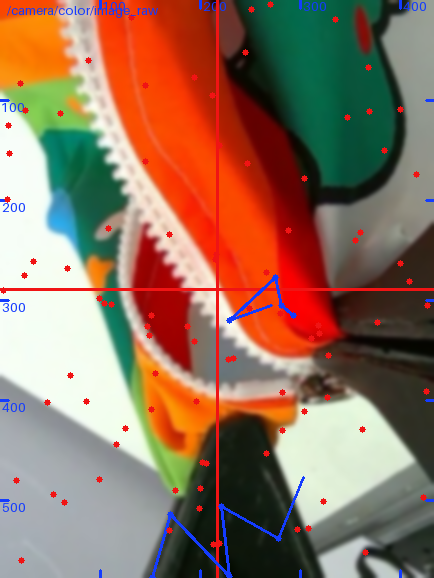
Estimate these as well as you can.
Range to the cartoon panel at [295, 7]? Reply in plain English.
The photo places the cartoon panel at [295, 7] at a depth of 5.5 inches.
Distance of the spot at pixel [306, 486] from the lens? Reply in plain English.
The spot at pixel [306, 486] appears at a camera distance of 24.7 inches.
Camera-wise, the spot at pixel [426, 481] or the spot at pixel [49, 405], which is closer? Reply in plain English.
In the depth comparison of the spot at pixel [426, 481] and the spot at pixel [49, 405], the closer one is the spot at pixel [426, 481].
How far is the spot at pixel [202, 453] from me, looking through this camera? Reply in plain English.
From the lens, the spot at pixel [202, 453] is about 7.0 inches away.
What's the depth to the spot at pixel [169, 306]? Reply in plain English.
From where the picture was taken, the spot at pixel [169, 306] is about 7.1 inches away.
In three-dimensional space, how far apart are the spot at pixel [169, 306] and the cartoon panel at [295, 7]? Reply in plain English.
The distance of the spot at pixel [169, 306] from the cartoon panel at [295, 7] is about 3.2 inches.
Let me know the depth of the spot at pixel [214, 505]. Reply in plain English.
From the lens, the spot at pixel [214, 505] is about 6.9 inches away.
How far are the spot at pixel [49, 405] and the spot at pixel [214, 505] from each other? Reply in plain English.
The estimated distance from the spot at pixel [214, 505] to the spot at pixel [49, 405] is 27.4 inches.
